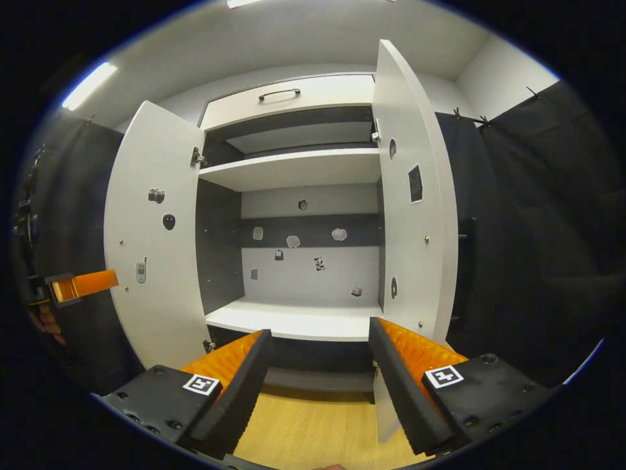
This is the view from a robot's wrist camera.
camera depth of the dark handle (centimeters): 42.6
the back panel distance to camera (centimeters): 71.3
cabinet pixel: (291, 172)
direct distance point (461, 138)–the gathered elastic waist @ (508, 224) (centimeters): Gathered elastic waist not found
